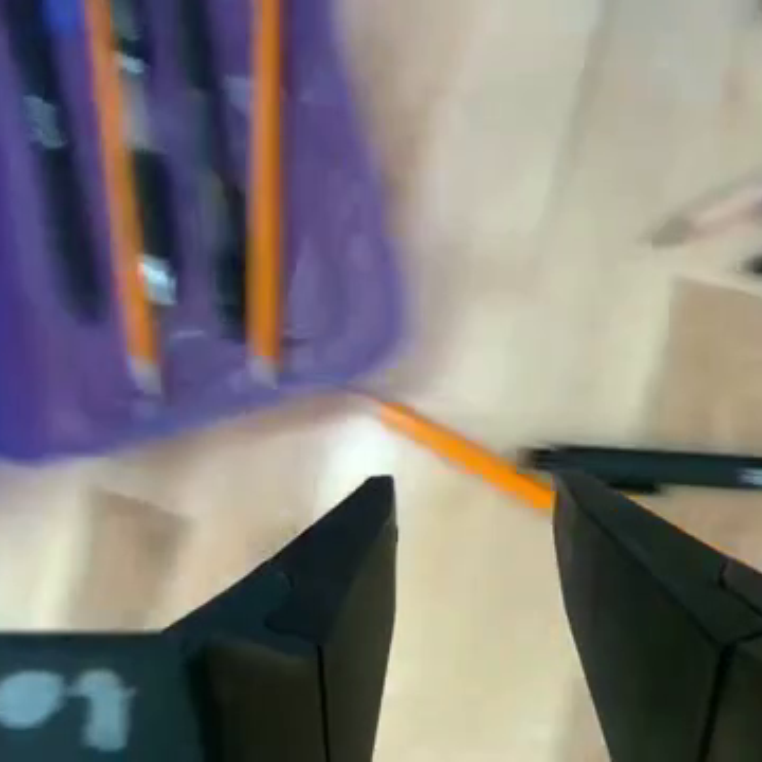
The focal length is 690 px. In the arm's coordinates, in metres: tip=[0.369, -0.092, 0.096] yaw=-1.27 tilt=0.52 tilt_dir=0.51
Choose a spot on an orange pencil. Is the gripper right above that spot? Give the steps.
Orange pencil: pixel (464, 458)
Where the gripper would land: (495, 502)
Error right in the picture ≈ -0.008 m
Error up in the picture ≈ 0.013 m
Picture right, in the arm's axes = (cos(yaw), sin(yaw)) = (cos(-1.27), sin(-1.27)) = (0.296, -0.955)
Picture up, in the arm's axes = (-sin(yaw), cos(yaw)) = (0.955, 0.296)
Move = error right × picture right + error up × picture up = -0.008 × (0.296, -0.955) + 0.013 × (0.955, 0.296) = (0.010, 0.011) m
New position = tip + move = (0.369, -0.092) + (0.010, 0.011) = (0.379, -0.081) m
Distance to move = √(0.010² + 0.011²) = 0.015 m
Lined up (within 0.02 m)? 0.015 < 0.02, so yes
